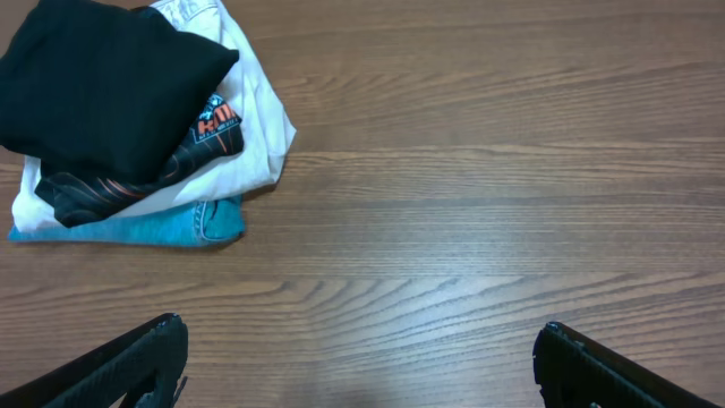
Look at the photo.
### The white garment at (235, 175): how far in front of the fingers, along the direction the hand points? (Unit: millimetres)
It's 298 millimetres.

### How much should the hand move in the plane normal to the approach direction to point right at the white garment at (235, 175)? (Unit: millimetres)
Move the gripper 138 millimetres to the left and 73 millimetres down.

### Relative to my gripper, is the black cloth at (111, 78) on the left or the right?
Going by the photo, left.

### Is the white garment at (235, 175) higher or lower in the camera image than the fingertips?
The white garment at (235, 175) is higher in the camera image.

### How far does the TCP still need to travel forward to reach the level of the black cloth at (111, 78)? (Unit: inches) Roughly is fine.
11 inches forward.

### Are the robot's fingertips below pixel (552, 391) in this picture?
No.

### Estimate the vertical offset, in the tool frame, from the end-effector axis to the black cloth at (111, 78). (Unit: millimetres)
For the arm to point straight at the black cloth at (111, 78), its up/down shift in gripper coordinates is 28 millimetres up.

